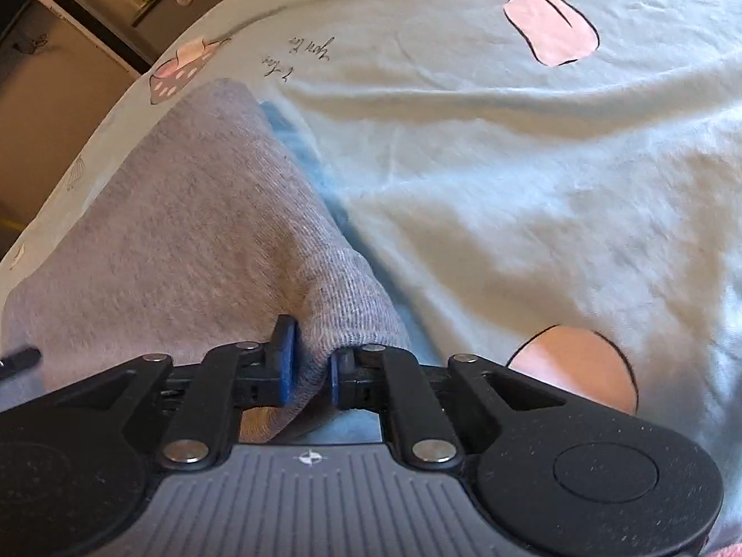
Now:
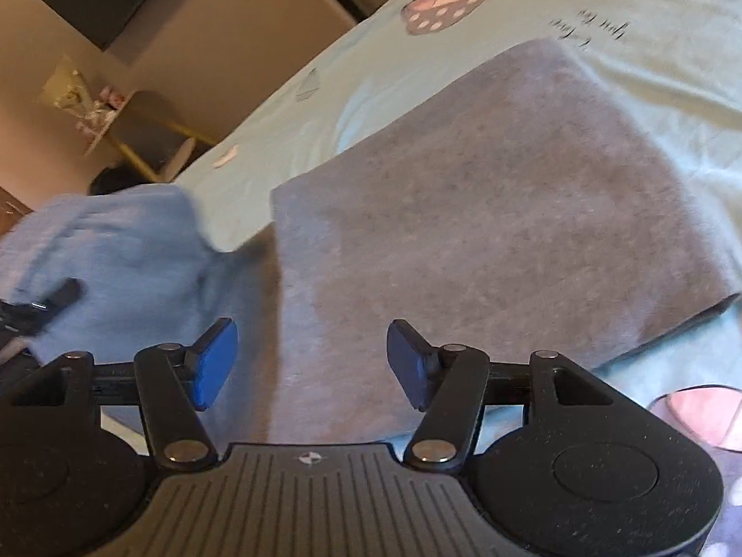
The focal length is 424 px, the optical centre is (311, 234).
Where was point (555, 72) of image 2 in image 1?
[222, 118]
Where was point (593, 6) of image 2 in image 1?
[304, 30]
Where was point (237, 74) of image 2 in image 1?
[59, 163]
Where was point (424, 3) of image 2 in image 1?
[168, 69]
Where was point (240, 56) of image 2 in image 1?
[60, 144]
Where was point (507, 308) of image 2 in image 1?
hidden
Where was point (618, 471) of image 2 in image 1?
on the gripper
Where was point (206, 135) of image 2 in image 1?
hidden
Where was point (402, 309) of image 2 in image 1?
hidden
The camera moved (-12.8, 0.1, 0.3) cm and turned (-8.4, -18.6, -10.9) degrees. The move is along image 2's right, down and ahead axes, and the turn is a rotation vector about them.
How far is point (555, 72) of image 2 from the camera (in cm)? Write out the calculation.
In image 1: (222, 118)
Lens distortion: too large to triangulate
Estimated depth ≈ 24.9 cm
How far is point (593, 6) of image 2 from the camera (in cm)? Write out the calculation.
In image 1: (304, 30)
Lens distortion: too large to triangulate
Estimated depth ≈ 28.6 cm
